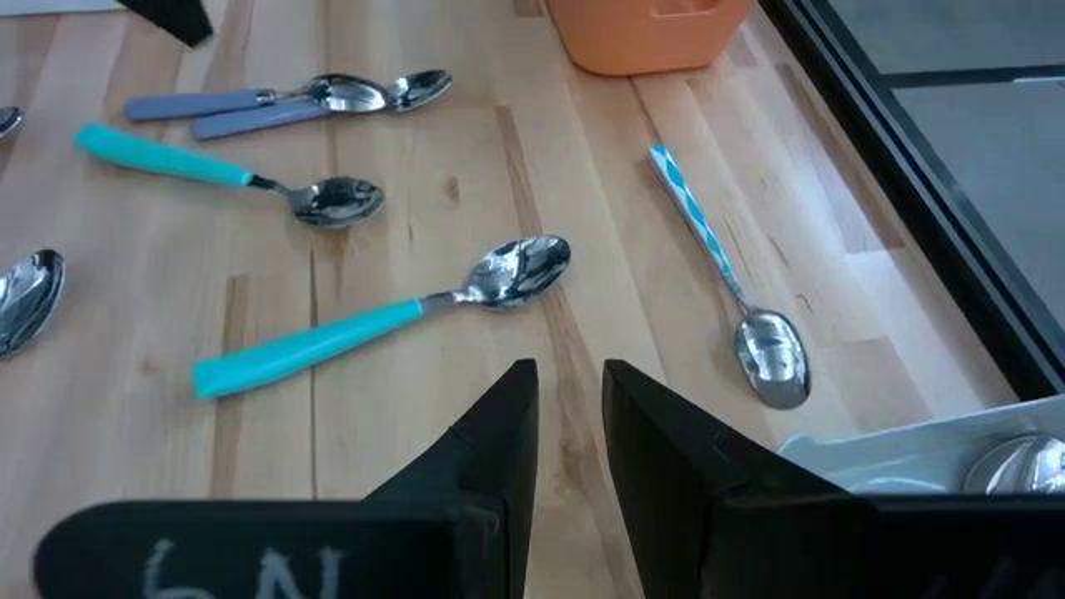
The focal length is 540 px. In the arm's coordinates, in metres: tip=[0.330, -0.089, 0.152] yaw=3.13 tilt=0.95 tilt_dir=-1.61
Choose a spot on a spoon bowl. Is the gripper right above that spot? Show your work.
Spoon bowl: at (30, 283)
Going straight down, the gripper lands at: (537, 531)
Gap right in the image ≈ -0.251 m
Gap up in the image ≈ 0.104 m
Image right, in the arm's axes = (cos(yaw), sin(yaw)) = (cos(3.13), sin(3.13)) = (-1.000, 0.012)
Image up, in the arm's axes = (-sin(yaw), cos(yaw)) = (-0.012, -1.000)
Move = gap right × image right + gap up × image up = -0.251 × (-1.000, 0.012) + 0.104 × (-0.012, -1.000) = (0.250, -0.107) m
Goal = tip + move = (0.330, -0.089) + (0.250, -0.107) = (0.580, -0.196) m
Length of the move = √(0.250² + (-0.107)²) = 0.272 m
Lined up (within 0.02 m)? 0.272 ≥ 0.02, so no
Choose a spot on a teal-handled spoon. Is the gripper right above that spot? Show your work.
Teal-handled spoon: at (520, 268)
Going straight down, the gripper lands at: (537, 531)
Gap right in the image ≈ -0.010 m
Gap up in the image ≈ 0.126 m
Image right, in the arm's axes = (cos(yaw), sin(yaw)) = (cos(3.13), sin(3.13)) = (-1.000, 0.012)
Image up, in the arm's axes = (-sin(yaw), cos(yaw)) = (-0.012, -1.000)
Move = gap right × image right + gap up × image up = -0.010 × (-1.000, 0.012) + 0.126 × (-0.012, -1.000) = (0.008, -0.126) m
Goal = tip + move = (0.330, -0.089) + (0.008, -0.126) = (0.338, -0.215) m
Length of the move = √(0.008² + (-0.126)²) = 0.126 m
Lined up (within 0.02 m)? 0.126 ≥ 0.02, so no
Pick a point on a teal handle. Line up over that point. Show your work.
Teal handle: at (250, 368)
Going straight down, the gripper lands at: (537, 531)
Gap right in the image ≈ -0.136 m
Gap up in the image ≈ 0.065 m
Image right, in the arm's axes = (cos(yaw), sin(yaw)) = (cos(3.13), sin(3.13)) = (-1.000, 0.012)
Image up, in the arm's axes = (-sin(yaw), cos(yaw)) = (-0.012, -1.000)
Move = gap right × image right + gap up × image up = -0.136 × (-1.000, 0.012) + 0.065 × (-0.012, -1.000) = (0.135, -0.067) m
Goal = tip + move = (0.330, -0.089) + (0.135, -0.067) = (0.465, -0.156) m
Length of the move = √(0.135² + (-0.067)²) = 0.151 m
Already lined up (within 0.02 m)? 0.151 ≥ 0.02, so no
